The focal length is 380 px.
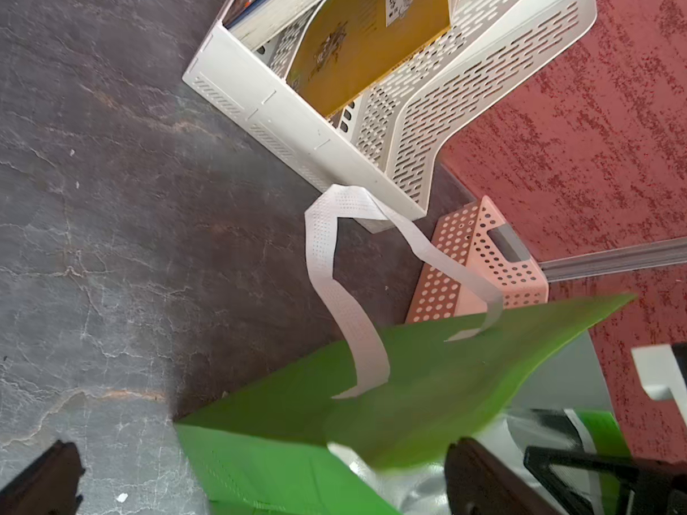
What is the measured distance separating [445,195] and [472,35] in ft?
0.944

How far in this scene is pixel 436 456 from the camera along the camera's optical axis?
0.504 ft

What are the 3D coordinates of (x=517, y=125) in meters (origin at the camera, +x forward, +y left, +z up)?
(0.700, -0.278, 0.207)

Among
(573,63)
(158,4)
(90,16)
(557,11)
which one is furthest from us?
(573,63)

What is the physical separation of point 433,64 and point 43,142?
54.8 cm

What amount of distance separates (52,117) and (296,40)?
26.6 centimetres

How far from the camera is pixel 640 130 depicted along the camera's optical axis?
0.672 meters

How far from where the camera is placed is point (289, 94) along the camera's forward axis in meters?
0.386

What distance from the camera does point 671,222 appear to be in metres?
0.825

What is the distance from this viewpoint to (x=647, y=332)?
2.757 feet

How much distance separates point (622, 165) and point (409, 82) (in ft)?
1.237

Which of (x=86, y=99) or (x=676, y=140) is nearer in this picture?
(x=86, y=99)

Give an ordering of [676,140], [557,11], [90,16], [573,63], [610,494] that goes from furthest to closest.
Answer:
[676,140] → [573,63] → [557,11] → [90,16] → [610,494]

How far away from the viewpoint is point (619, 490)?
0.292m

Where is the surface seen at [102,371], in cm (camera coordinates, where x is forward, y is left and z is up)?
(29.0, 20.3, -9.1)

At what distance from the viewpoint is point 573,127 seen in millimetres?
687

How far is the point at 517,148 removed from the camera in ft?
2.428

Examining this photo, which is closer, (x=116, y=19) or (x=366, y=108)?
(x=116, y=19)

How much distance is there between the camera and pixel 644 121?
657 millimetres

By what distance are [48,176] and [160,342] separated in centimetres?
17.1

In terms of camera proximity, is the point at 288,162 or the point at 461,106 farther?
the point at 461,106

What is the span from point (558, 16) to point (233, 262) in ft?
1.556

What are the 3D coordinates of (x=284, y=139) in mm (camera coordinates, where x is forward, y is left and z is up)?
(443, 72, 132)
